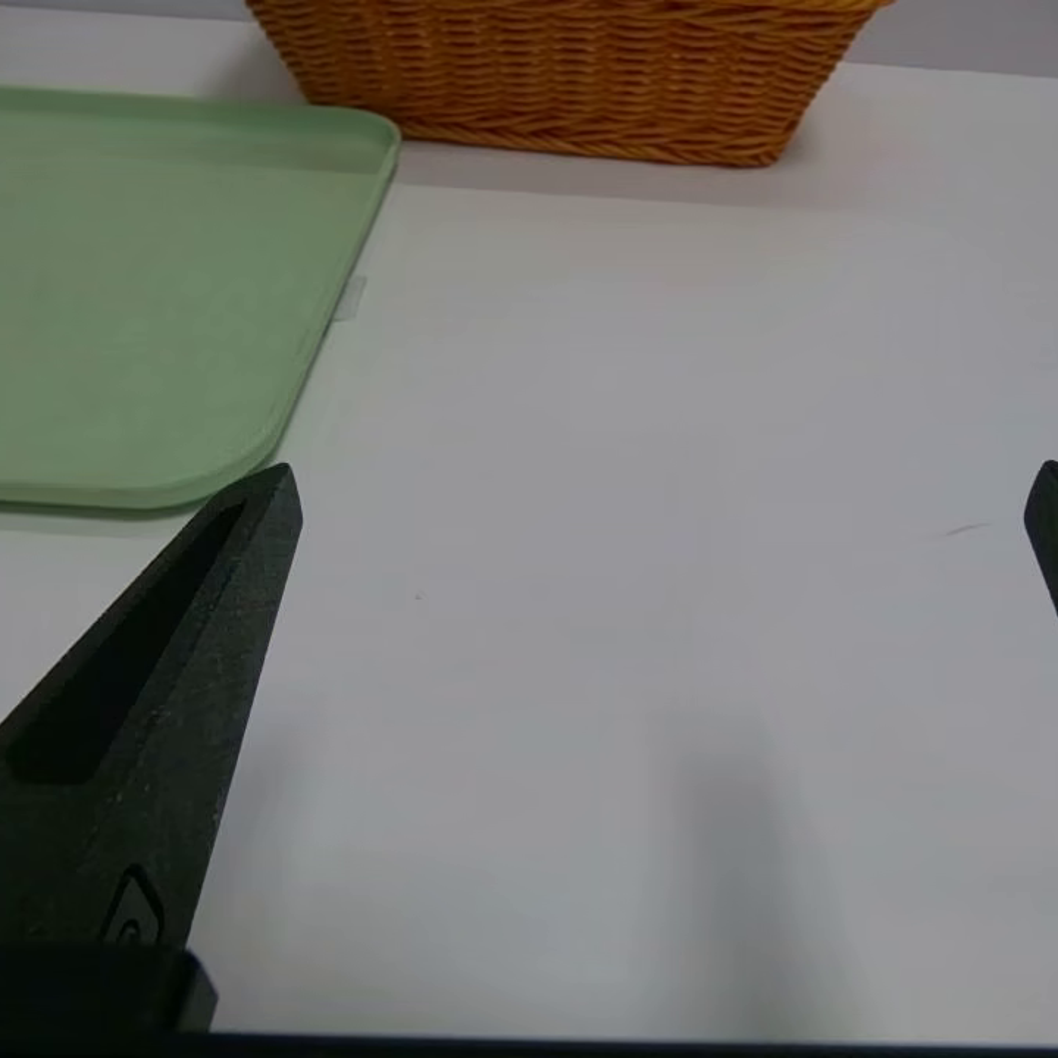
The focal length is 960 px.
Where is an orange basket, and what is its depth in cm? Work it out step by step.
Location: (619, 78)
Edge pixels: (297, 83), (822, 83)
Size in the image = 822 - 297 = 525 px
Actual size ≈ 23.4 cm
Distance from the camera = focal length · actual size / size in the image = 960 · 23.4 / 525 = 42.8 cm
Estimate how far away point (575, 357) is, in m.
0.322
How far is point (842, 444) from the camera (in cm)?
29.7
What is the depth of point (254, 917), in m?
0.181
